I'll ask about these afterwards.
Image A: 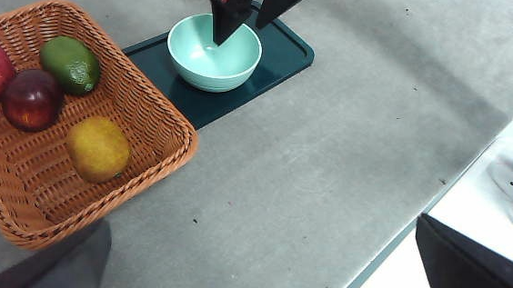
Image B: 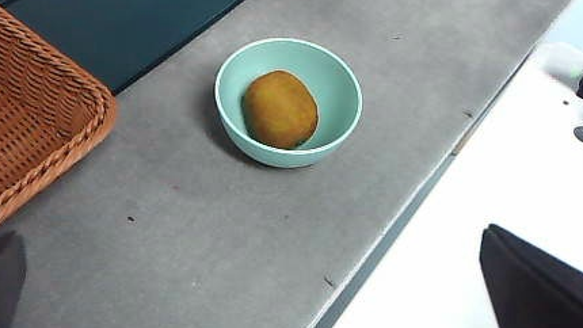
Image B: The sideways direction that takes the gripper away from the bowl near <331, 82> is left.
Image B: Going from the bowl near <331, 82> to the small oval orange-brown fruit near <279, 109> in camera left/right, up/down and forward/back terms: 46 mm to the left, 23 mm down and 29 mm back.
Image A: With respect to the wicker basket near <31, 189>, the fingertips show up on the right side of the frame.
